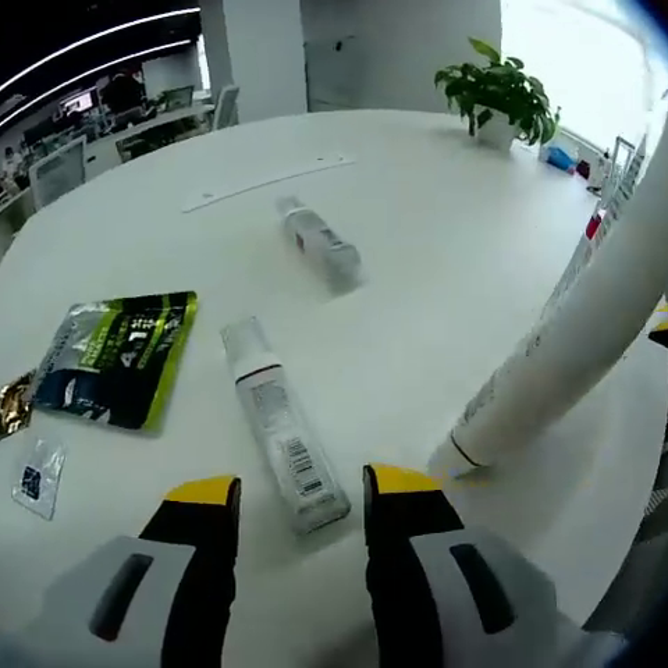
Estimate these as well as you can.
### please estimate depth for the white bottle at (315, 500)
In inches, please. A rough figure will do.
4 inches

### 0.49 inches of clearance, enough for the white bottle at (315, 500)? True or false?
false

